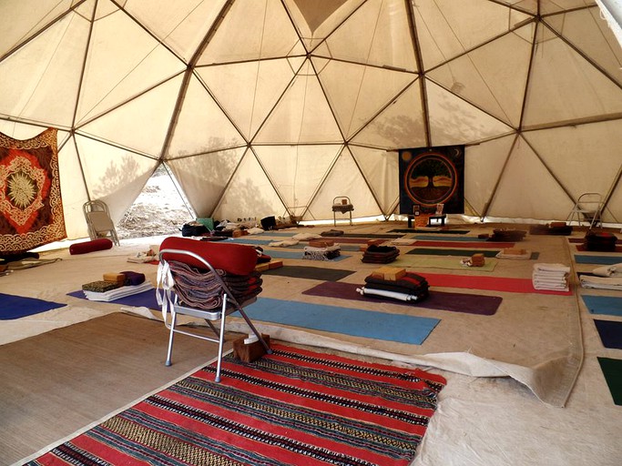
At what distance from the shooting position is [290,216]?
1471 cm

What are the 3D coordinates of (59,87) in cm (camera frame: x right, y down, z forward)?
(-594, -343, 988)

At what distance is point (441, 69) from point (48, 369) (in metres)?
12.1

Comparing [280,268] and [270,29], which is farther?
[270,29]

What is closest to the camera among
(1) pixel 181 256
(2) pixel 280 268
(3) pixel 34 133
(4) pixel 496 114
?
(1) pixel 181 256

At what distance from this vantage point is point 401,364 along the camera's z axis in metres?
3.29

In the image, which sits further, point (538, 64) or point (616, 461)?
point (538, 64)

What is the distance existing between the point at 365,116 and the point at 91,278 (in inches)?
395

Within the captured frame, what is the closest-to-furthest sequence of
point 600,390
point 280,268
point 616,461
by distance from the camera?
point 616,461 < point 600,390 < point 280,268

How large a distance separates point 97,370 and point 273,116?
1183cm

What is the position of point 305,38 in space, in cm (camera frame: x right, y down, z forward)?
(-16, -571, 1228)

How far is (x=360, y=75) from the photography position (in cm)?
1302

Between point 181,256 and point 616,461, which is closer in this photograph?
point 616,461

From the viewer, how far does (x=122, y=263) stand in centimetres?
849

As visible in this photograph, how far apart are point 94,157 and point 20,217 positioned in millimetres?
2862

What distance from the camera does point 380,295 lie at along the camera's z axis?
5.02 m

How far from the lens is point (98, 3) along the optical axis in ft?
28.5

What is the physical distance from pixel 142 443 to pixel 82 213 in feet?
35.8

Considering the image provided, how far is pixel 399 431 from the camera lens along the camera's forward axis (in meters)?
2.37

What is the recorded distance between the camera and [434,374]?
3082 millimetres

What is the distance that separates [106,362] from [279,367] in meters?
1.48

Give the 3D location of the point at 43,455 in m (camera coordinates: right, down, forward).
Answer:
(-1.47, 1.22, 2.29)

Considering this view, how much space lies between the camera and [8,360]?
11.9 ft
